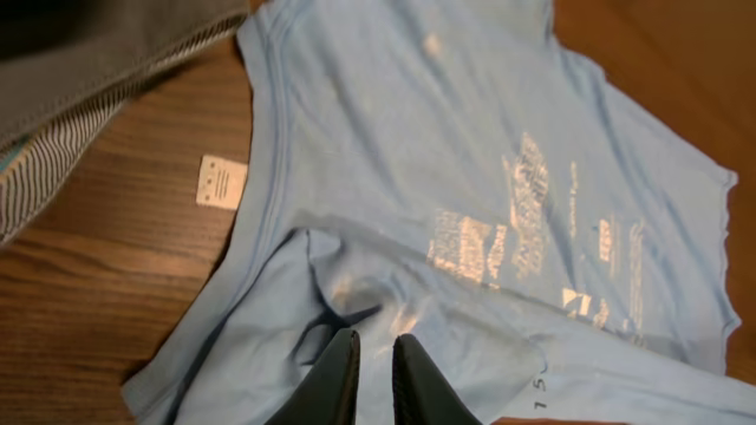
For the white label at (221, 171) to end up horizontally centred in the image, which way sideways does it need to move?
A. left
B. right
B
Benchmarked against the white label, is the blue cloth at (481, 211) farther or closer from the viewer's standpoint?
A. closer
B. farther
B
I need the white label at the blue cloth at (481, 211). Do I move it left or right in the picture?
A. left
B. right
B
